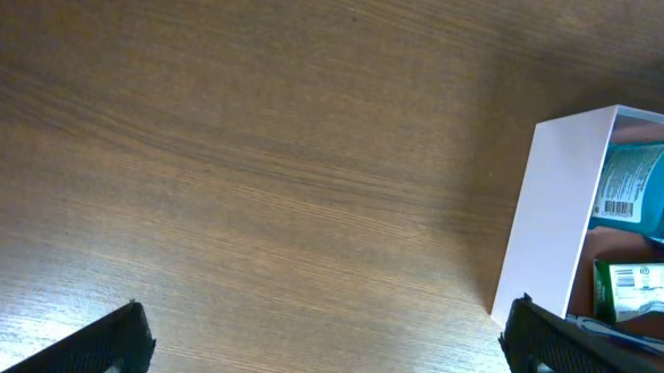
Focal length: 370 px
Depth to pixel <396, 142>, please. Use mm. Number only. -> 343
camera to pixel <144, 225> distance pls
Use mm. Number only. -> 336
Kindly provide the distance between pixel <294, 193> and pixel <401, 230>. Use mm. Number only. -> 106
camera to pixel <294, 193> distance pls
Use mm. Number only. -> 341
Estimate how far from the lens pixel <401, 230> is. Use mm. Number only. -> 345
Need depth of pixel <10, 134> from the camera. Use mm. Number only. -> 329
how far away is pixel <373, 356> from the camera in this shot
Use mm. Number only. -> 348
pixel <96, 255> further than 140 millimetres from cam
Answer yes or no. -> yes
